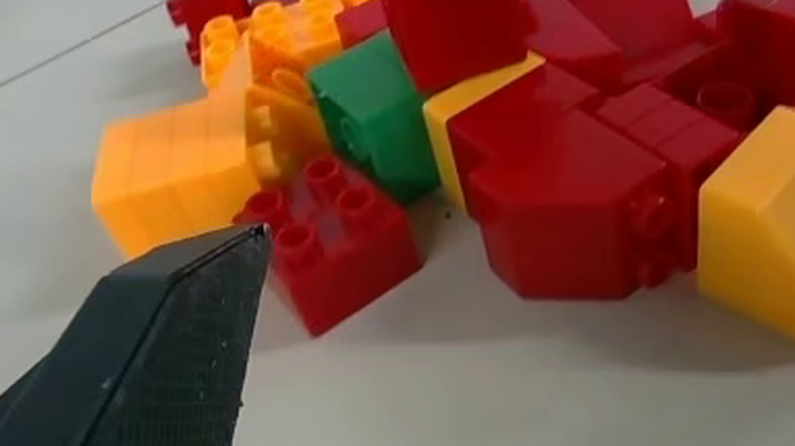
longest side of the green block @ (368, 96) - 4 cm
the green block @ (368, 96) z distance from camera - 20 cm
